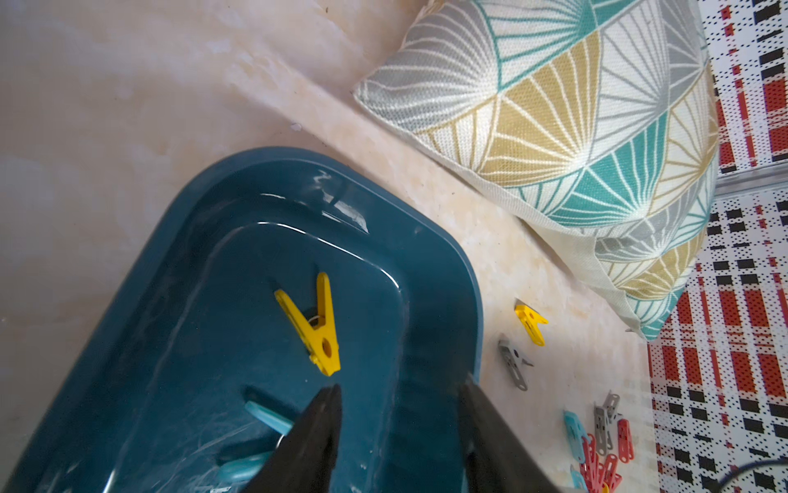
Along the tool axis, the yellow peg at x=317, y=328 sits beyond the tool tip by 6.0 centimeters.
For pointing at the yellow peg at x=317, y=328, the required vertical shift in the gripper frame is down.
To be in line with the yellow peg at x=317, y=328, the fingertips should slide 4.6 centimeters to the left.
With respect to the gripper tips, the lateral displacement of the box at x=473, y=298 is 4.7 centimeters to the right.
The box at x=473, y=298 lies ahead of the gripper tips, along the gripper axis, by 7.8 centimeters.
